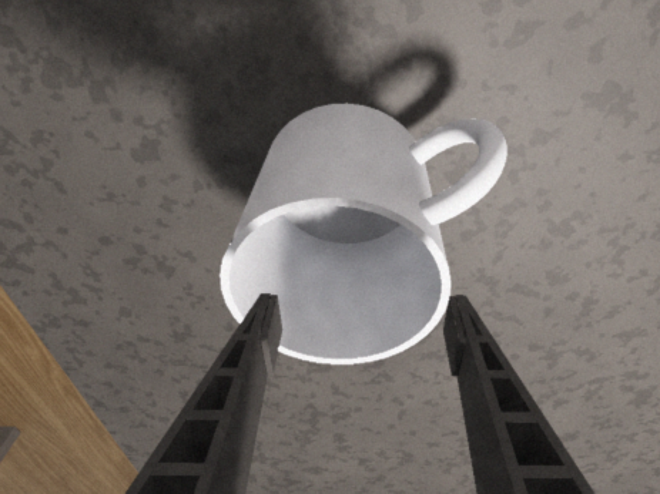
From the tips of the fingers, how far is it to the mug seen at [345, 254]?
4.3 in.
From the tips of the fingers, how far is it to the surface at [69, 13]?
7.1 in.
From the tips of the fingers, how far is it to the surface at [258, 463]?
14.3 in.
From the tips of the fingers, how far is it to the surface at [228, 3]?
5.5 in.
